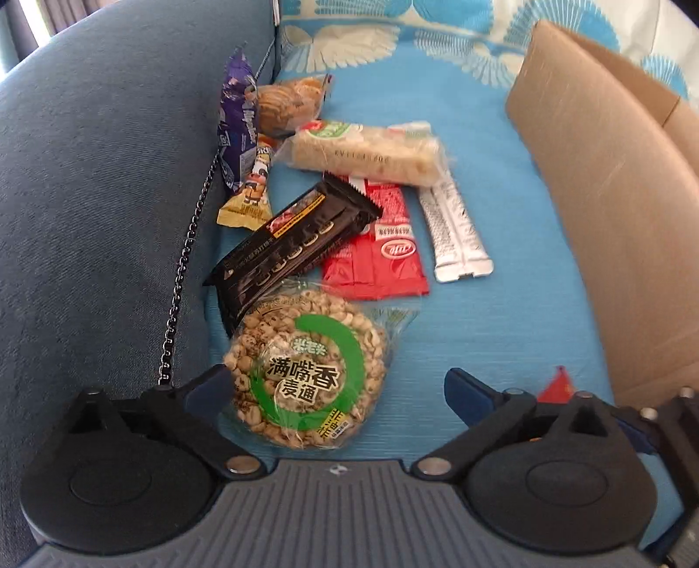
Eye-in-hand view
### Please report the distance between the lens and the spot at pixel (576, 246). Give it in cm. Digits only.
21.7

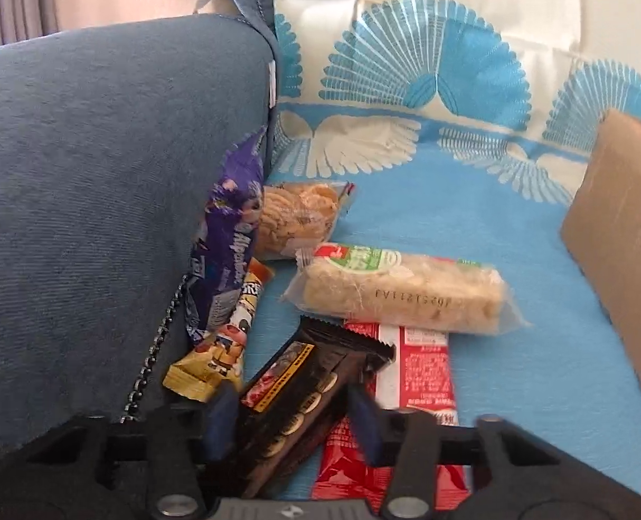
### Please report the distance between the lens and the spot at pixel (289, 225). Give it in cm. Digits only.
23.5

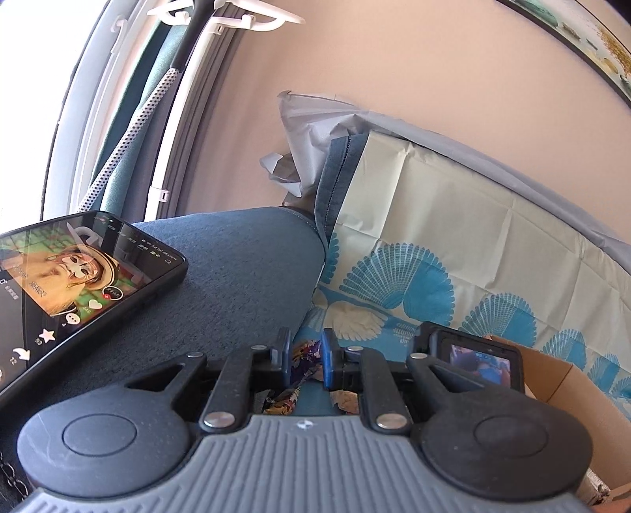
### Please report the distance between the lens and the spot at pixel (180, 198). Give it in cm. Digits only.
86.2

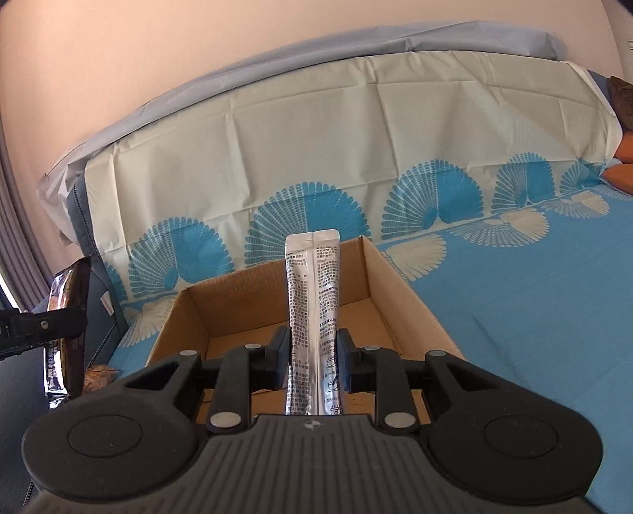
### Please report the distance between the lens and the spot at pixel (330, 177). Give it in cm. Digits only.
60.0

